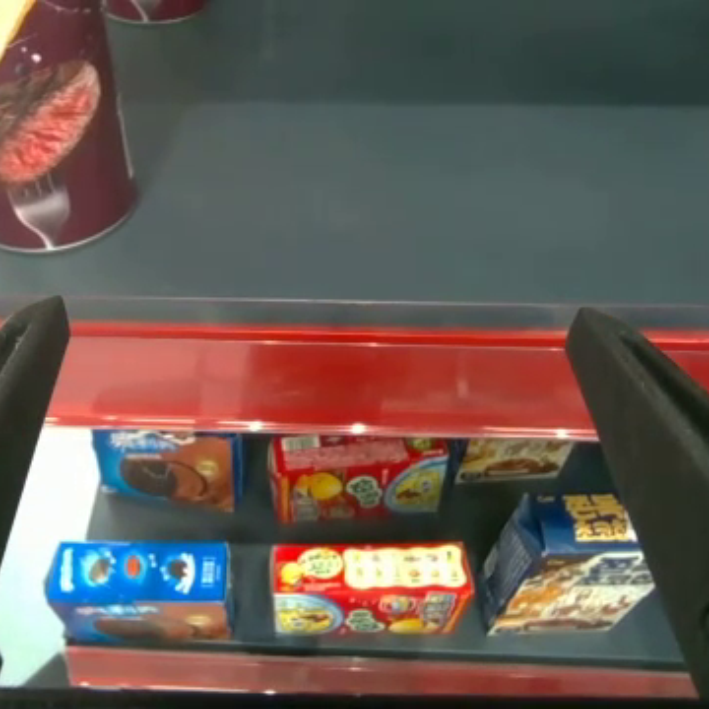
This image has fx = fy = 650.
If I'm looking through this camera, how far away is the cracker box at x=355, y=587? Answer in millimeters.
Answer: Around 473 millimeters.
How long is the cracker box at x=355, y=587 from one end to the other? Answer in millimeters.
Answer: Around 149 millimeters.
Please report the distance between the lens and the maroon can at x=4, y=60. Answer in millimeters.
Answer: Around 182 millimeters.
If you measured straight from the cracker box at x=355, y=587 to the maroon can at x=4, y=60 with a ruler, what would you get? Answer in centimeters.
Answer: Around 41 centimeters.
